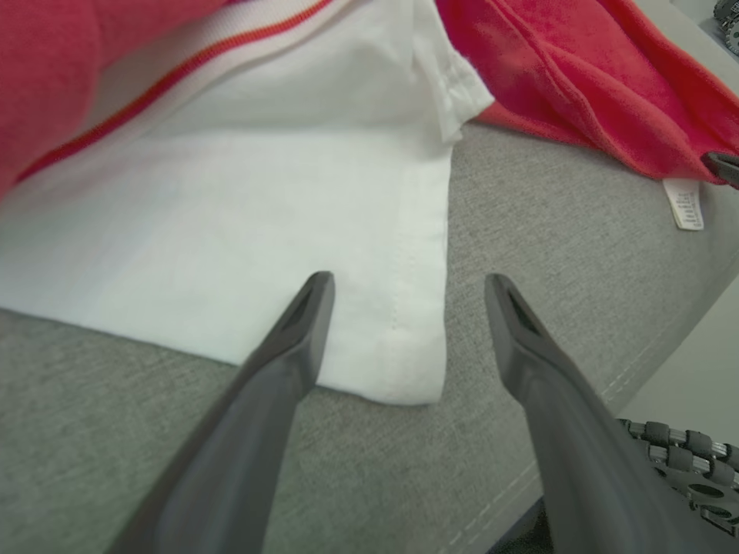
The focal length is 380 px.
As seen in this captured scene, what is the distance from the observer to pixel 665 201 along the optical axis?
18.9 centimetres

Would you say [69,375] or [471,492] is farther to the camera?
[471,492]

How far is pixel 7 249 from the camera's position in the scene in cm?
8.9

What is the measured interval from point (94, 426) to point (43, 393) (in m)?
0.013

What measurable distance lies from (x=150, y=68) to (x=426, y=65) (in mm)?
77

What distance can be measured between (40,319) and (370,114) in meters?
0.107

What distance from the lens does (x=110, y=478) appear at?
0.271ft

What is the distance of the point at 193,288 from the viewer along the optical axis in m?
0.099

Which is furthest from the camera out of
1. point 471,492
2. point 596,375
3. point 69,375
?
point 596,375

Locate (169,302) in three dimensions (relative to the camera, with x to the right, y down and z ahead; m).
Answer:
(-0.049, 0.006, 0.096)

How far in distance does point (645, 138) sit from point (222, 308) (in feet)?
0.680

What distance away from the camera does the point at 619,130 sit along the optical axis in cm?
17.4

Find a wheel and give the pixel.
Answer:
[706, 478]

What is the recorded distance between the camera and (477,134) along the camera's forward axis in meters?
0.152

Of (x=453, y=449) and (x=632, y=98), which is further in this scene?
(x=632, y=98)

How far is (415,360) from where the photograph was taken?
11.2 cm

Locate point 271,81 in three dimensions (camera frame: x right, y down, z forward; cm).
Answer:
(-2.9, -5.7, 11.0)

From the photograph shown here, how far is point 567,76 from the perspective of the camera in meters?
0.160
